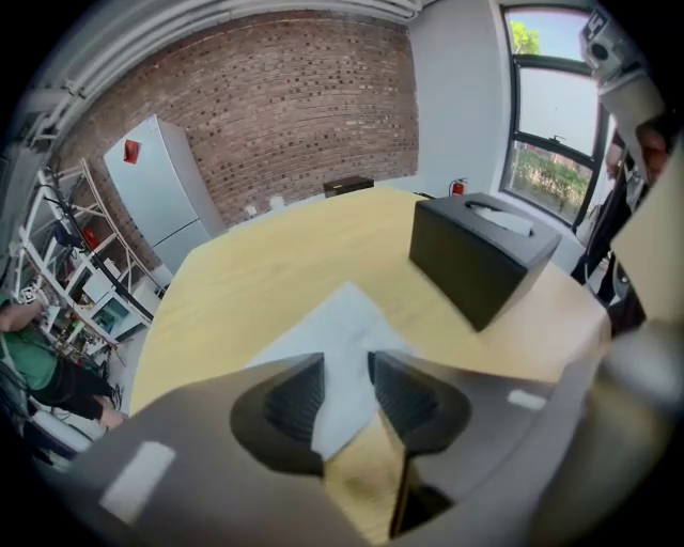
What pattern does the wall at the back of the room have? Reddish-brown brickwork
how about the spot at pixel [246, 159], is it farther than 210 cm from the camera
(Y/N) N
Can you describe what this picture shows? A gripper camera's fisheye view of a yellow table with a black tissue box and a white tissue on it, in a room with a brick wall, a fridge and a window.
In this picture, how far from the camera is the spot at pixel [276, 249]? About 25.6 cm.
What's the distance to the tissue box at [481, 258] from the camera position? Close to 9.8 cm.
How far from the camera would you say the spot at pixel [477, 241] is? The spot at pixel [477, 241] sits about 9.8 cm away.
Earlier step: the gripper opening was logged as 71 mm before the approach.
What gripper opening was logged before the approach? 71 mm
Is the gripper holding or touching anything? A white sheet that looks like a tissue lies between or just beyond the gripper's fingers, but it isn't clear whether they are gripping it.
